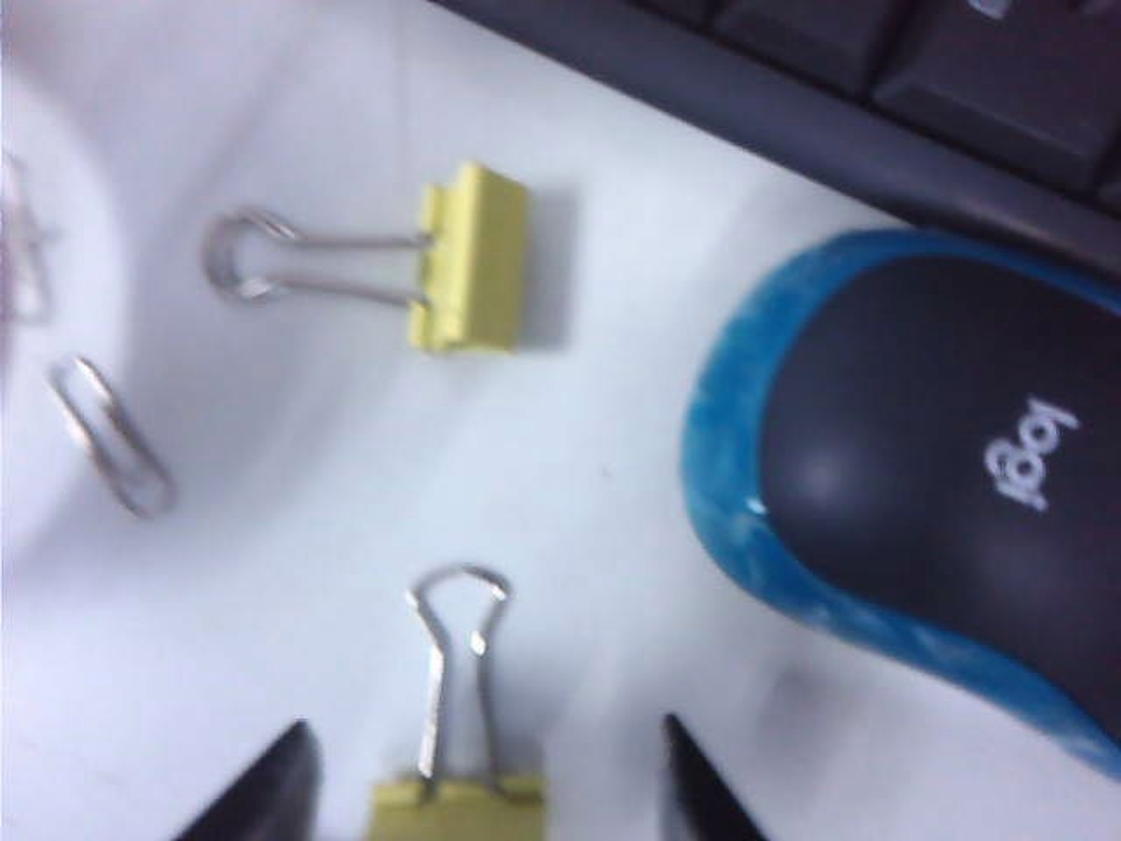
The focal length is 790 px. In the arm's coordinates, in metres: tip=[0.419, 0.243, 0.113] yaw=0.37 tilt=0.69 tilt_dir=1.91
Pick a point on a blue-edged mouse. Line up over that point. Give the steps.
Blue-edged mouse: at (927, 473)
Where the gripper would land: (509, 687)
Error right in the picture ≈ 0.048 m
Error up in the picture ≈ 0.031 m
Picture right, in the arm's axes = (cos(yaw), sin(yaw)) = (cos(0.37), sin(0.37)) = (0.932, 0.362)
Picture up, in the arm's axes = (-sin(yaw), cos(yaw)) = (-0.362, 0.932)
Move = error right · picture right + error up · picture up = 0.048 · (0.932, 0.362) + 0.031 · (-0.362, 0.932) = (0.034, 0.046) m
New position = tip + move = (0.419, 0.243) + (0.034, 0.046) = (0.453, 0.289) m
Length of the move = √(0.034² + 0.046²) = 0.057 m
Lined up already (within 0.02 m)? 0.057 ≥ 0.02, so no
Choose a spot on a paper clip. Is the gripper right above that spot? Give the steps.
Paper clip: at (109, 435)
Where the gripper would land: (509, 687)
Error right in the picture ≈ -0.062 m
Error up in the picture ≈ 0.036 m
Picture right, in the arm's axes = (cos(yaw), sin(yaw)) = (cos(0.37), sin(0.37)) = (0.932, 0.362)
Picture up, in the arm's axes = (-sin(yaw), cos(yaw)) = (-0.362, 0.932)
Move = error right · picture right + error up · picture up = -0.062 · (0.932, 0.362) + 0.036 · (-0.362, 0.932) = (-0.071, 0.011) m
New position = tip + move = (0.419, 0.243) + (-0.071, 0.011) = (0.348, 0.254) m
Length of the move = √((-0.071)² + 0.011²) = 0.072 m
Lined up (within 0.02 m)? 0.072 ≥ 0.02, so no
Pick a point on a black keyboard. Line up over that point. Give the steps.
Black keyboard: at (841, 69)
Where the gripper would land: (509, 687)
Error right in the picture ≈ 0.044 m
Error up in the picture ≈ 0.086 m
Picture right, in the arm's axes = (cos(yaw), sin(yaw)) = (cos(0.37), sin(0.37)) = (0.932, 0.362)
Picture up, in the arm's axes = (-sin(yaw), cos(yaw)) = (-0.362, 0.932)
Move = error right · picture right + error up · picture up = 0.044 · (0.932, 0.362) + 0.086 · (-0.362, 0.932) = (0.010, 0.096) m
New position = tip + move = (0.419, 0.243) + (0.010, 0.096) = (0.429, 0.339) m
Length of the move = √(0.010² + 0.096²) = 0.097 m
Lined up already (within 0.02 m)? 0.097 ≥ 0.02, so no
